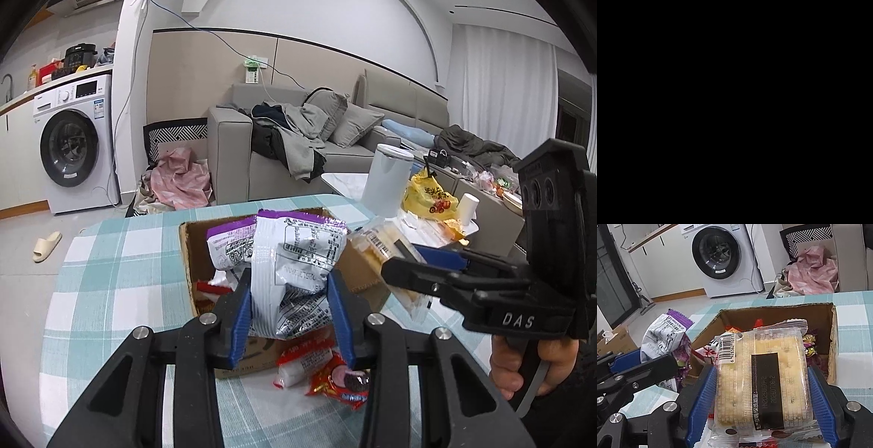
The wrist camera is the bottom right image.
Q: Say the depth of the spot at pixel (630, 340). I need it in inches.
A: 57.8 in
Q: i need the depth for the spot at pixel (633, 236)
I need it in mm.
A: 2278 mm
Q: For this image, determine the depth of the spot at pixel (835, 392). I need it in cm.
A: 8.5 cm
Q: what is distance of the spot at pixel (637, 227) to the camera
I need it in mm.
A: 2282 mm
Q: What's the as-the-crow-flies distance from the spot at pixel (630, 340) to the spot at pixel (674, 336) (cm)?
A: 153.8 cm
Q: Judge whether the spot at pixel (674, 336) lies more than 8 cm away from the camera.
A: yep
